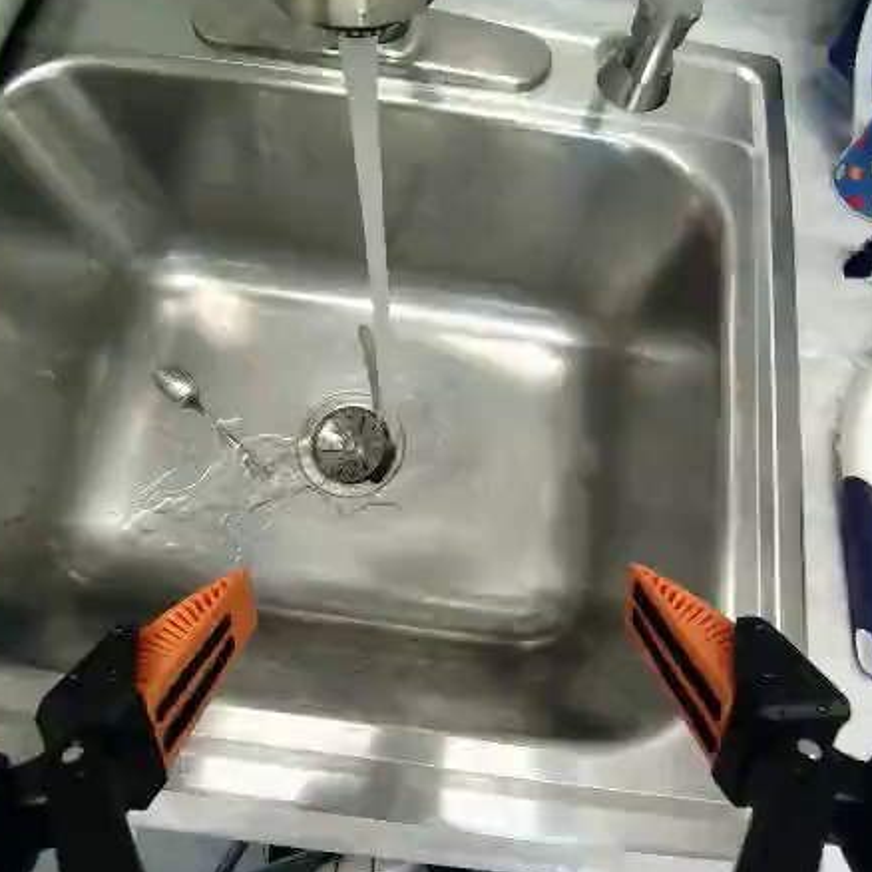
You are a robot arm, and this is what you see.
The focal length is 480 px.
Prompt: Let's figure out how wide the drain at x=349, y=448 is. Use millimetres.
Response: 108

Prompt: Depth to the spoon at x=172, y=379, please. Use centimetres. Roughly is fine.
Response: 49

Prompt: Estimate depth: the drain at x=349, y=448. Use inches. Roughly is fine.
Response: 20

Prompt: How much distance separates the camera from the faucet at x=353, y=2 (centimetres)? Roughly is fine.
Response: 14

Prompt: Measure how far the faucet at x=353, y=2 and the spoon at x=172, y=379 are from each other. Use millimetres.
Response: 440

